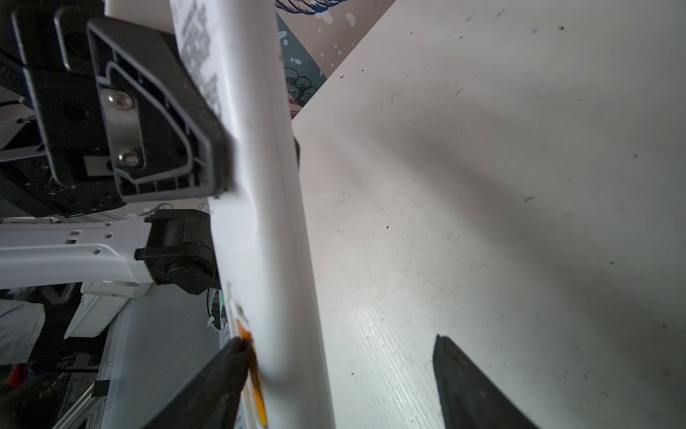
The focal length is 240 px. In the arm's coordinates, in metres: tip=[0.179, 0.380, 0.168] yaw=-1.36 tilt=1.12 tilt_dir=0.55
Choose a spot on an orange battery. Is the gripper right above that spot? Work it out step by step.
Orange battery: pixel (254, 368)
Spot straight below the gripper: (339, 348)
Offset right in the image ≈ -0.020 m
Offset up in the image ≈ -0.006 m
Image right, in the arm's axes = (cos(yaw), sin(yaw)) = (cos(-1.36), sin(-1.36)) = (0.209, -0.978)
Image up, in the arm's axes = (-sin(yaw), cos(yaw)) = (0.978, 0.209)
Move = offset right × image right + offset up × image up = -0.020 × (0.209, -0.978) + (-0.006) × (0.978, 0.209) = (-0.010, 0.018) m
New position = tip + move = (0.179, 0.380) + (-0.010, 0.018) = (0.169, 0.398) m
Length of the move = √((-0.010)² + 0.018²) = 0.021 m
Lined up (within 0.02 m)? 0.021 ≥ 0.02, so no
